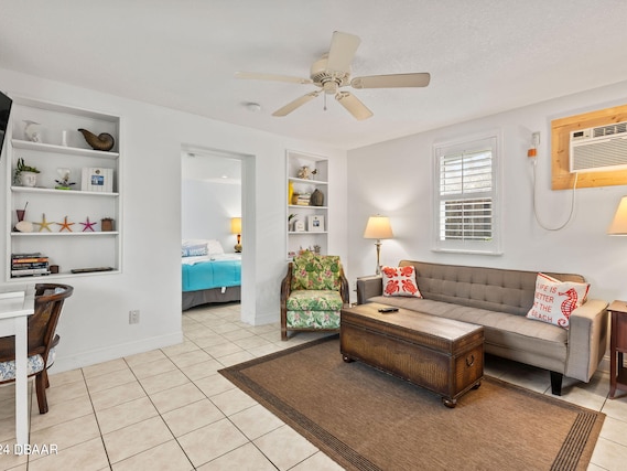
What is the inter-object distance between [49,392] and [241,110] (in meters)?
2.97

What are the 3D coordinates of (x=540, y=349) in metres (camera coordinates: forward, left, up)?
(2.41, -1.74, -0.87)

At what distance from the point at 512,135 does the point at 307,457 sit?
3451mm

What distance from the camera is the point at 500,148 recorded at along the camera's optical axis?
337 cm

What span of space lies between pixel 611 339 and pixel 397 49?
8.54 ft

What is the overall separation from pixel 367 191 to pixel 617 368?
3351 mm

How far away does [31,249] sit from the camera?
9.39 ft

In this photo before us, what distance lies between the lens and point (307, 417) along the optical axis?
7.02 feet

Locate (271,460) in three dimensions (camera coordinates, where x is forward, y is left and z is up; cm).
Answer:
(176, 23, -123)

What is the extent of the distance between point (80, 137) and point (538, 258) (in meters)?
4.60

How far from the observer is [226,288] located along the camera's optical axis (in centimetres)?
518

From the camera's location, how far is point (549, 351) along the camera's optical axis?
7.77 ft

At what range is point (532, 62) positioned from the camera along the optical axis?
2.34 meters

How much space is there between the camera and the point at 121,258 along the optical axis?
10.3 ft

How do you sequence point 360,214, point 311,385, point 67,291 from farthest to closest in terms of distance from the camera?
point 360,214, point 311,385, point 67,291

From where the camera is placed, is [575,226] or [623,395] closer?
[623,395]

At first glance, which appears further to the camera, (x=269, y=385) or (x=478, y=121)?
(x=478, y=121)

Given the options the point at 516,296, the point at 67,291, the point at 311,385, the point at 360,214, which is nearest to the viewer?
the point at 67,291

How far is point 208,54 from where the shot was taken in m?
2.33

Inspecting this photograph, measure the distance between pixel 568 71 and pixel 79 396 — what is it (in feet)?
14.8

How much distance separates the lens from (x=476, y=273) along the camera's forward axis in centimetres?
343

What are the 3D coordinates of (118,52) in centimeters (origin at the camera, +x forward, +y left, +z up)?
(234, 140, 131)

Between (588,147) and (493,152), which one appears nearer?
(588,147)
